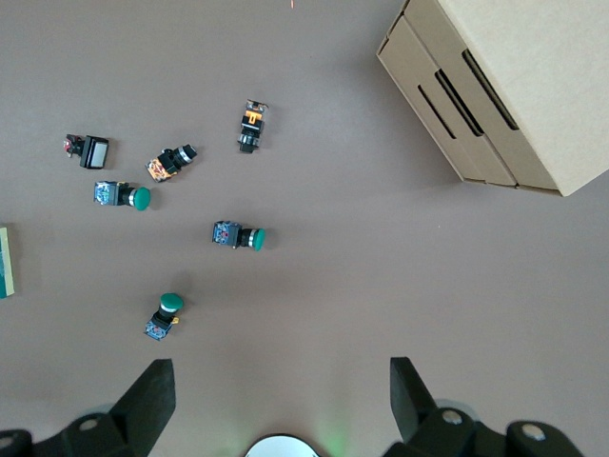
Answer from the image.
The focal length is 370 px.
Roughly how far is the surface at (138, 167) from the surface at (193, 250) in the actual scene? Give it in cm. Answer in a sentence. distance from the surface at (138, 167) to the surface at (193, 250) is roughly 16.3 cm
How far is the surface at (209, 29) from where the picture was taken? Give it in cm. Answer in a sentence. The surface at (209, 29) is at a depth of 55.6 cm.
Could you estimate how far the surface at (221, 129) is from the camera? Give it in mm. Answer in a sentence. The camera sees the surface at (221, 129) at a depth of 584 mm.
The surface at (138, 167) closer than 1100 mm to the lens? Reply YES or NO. YES
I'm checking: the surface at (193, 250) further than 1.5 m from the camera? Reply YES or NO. NO
